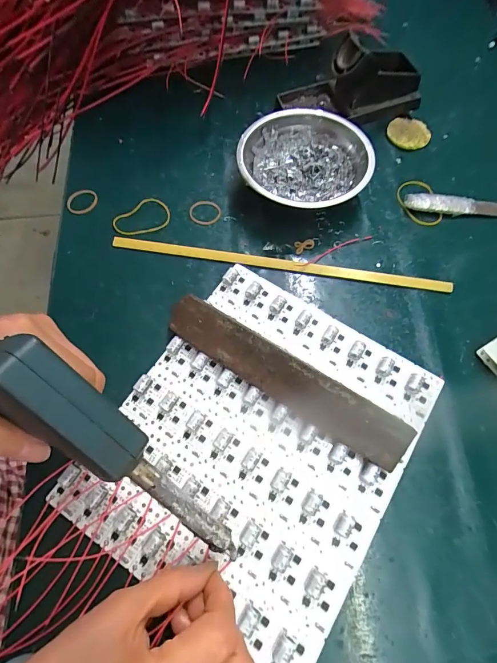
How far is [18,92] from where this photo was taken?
43.0 centimetres

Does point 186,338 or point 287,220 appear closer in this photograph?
point 186,338

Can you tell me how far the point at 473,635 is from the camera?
227mm

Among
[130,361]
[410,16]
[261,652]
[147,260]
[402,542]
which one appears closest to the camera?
[261,652]

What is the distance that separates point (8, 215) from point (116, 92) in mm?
1125

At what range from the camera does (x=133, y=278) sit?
0.335 metres

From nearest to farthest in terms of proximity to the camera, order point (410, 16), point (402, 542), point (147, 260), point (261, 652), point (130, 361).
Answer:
point (261, 652) < point (402, 542) < point (130, 361) < point (147, 260) < point (410, 16)

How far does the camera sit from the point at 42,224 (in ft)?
4.182

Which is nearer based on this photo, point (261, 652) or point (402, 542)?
point (261, 652)

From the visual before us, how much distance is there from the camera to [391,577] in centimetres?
23.9

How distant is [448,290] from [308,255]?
0.422 feet

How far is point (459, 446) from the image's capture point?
27.0cm

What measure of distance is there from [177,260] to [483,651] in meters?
0.360

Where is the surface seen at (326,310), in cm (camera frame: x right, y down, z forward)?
(6.9, -1.9, 31.8)

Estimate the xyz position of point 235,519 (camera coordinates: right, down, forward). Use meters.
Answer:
(-0.009, 0.131, 0.249)

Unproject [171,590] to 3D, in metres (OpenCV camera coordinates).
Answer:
(-0.045, 0.149, 0.206)

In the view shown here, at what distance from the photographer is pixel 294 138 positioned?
1.234 feet

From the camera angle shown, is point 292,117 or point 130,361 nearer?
point 130,361

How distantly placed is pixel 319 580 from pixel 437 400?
6.22 inches

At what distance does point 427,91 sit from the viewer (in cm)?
41.1

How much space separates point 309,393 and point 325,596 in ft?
0.426

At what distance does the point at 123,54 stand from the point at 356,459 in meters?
0.511

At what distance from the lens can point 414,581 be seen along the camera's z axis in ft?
0.781
